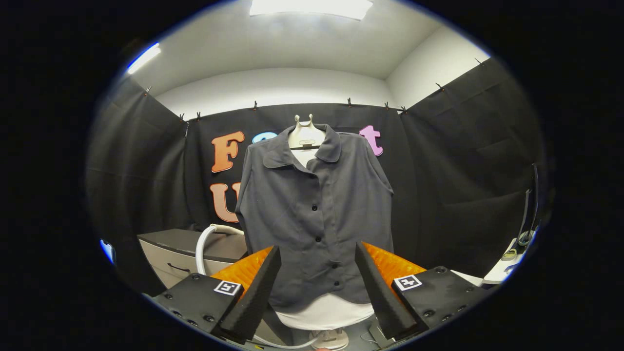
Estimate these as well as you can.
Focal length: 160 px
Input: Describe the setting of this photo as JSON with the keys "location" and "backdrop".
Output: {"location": "indoors", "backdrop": "black curtains"}
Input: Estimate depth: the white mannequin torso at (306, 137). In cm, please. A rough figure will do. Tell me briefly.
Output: Somewhere near 51 cm.
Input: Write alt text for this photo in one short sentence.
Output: A dark button-up shirt hangs in front of a two-fingered gripper, with colourful letters on the black curtain behind.
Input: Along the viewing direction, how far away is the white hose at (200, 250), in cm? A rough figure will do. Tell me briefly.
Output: 35 cm, roughly.
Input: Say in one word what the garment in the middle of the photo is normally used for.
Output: Wearing
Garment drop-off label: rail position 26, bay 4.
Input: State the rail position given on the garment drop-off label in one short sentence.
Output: The rail position is 26.
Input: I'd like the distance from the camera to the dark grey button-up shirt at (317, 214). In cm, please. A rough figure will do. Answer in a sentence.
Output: The depth is 42 cm.
